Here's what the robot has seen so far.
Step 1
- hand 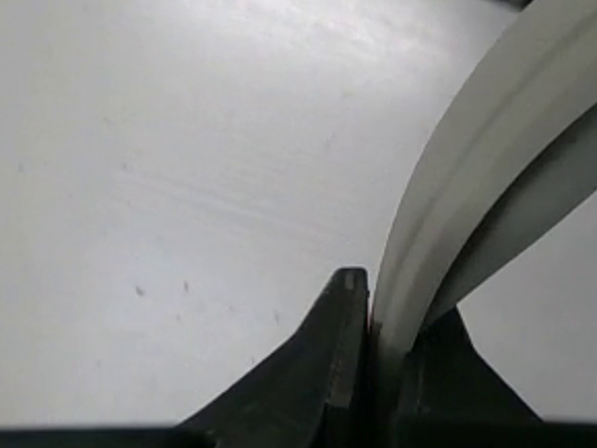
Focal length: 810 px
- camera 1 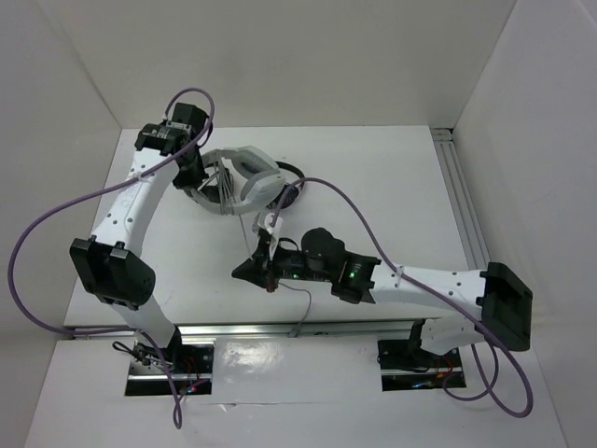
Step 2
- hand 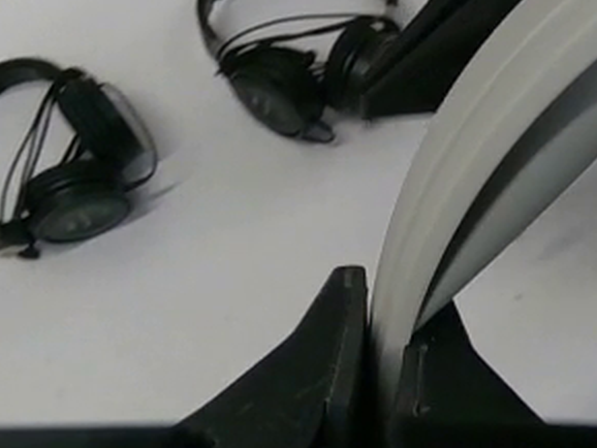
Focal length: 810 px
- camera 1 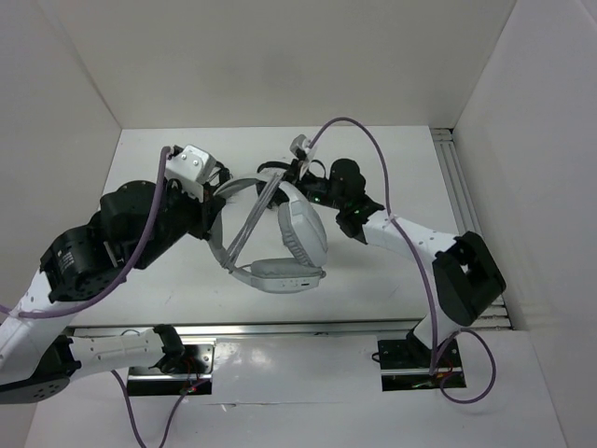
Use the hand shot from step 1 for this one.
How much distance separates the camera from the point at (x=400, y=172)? roughly 41.4 centimeters
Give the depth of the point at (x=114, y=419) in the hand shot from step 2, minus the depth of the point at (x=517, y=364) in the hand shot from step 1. 14.3 centimeters
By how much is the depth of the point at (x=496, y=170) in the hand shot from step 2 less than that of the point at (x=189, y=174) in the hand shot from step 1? 33.6 centimeters
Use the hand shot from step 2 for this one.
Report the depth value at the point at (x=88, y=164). roughly 57.5 centimeters
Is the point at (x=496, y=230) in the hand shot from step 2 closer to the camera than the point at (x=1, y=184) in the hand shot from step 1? yes
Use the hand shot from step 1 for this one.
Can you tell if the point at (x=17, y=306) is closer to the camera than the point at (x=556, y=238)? no
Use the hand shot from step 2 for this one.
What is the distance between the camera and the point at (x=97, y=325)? roughly 59.2 centimeters
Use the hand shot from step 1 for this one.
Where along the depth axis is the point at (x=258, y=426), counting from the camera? roughly 8.2 centimeters
